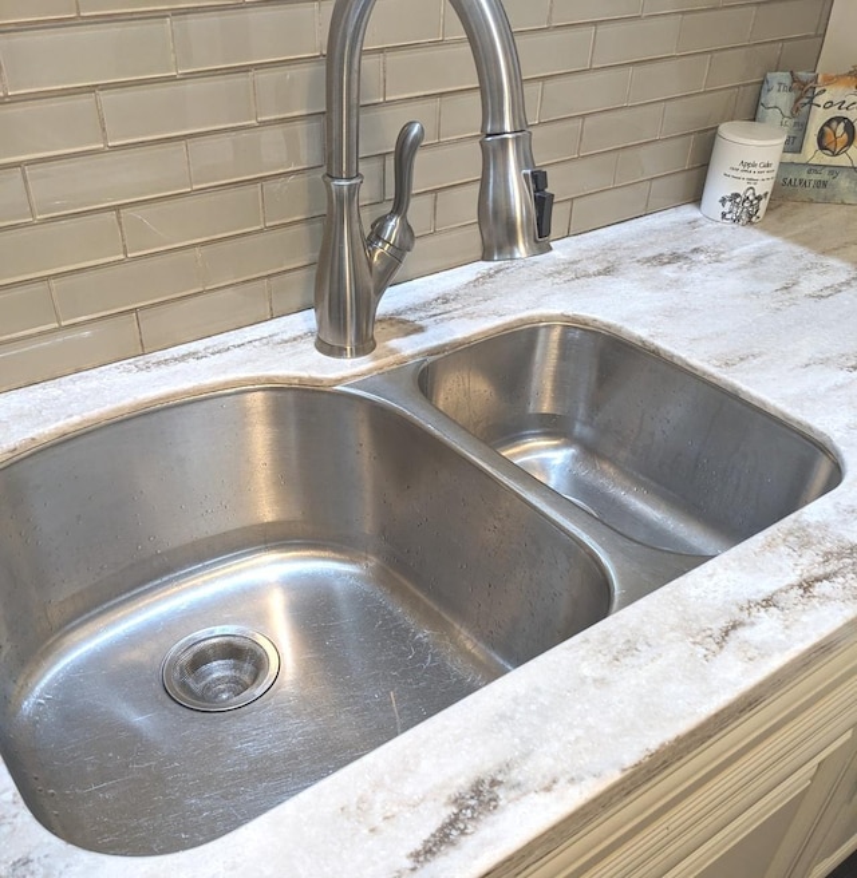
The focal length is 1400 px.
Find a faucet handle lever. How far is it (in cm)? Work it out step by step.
Location: (403, 180)
Opposite edges: (391, 254), (413, 122)
Apparent size = sqrt((413 - 391)^2 + (254 - 122)^2) = 134 px
Actual size ≈ 12.1 cm
Distance = focal length * actual size / apparent size = 1400 * 12.1 / 134 = 126.4 cm
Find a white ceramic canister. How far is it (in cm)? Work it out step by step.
Location: (742, 171)
Opposite edges: (725, 221), (759, 122)
Apparent size = sqrt((759 - 725)^2 + (221 - 122)^2) = 105 px
Actual size ≈ 11.8 cm
Distance = focal length * actual size / apparent size = 1400 * 11.8 / 105 = 157.3 cm
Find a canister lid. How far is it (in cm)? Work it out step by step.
Location: (751, 133)
Opposite edges: (718, 130), (785, 137)
Apparent size = sqrt((785 - 718)^2 + (137 - 130)^2) = 67 px
Actual size ≈ 7.5 cm
Distance = focal length * actual size / apparent size = 1400 * 7.5 / 67 = 156.7 cm
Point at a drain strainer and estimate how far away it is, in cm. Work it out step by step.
Location: (220, 668)
Opposite edges: (164, 679), (279, 657)
Apparent size = sqrt((279 - 164)^2 + (679 - 657)^2) = 117 px
Actual size ≈ 10.4 cm
Distance = focal length * actual size / apparent size = 1400 * 10.4 / 117 = 124.4 cm
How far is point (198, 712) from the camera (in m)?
1.199
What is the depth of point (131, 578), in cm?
128.2
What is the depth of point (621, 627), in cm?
103.6
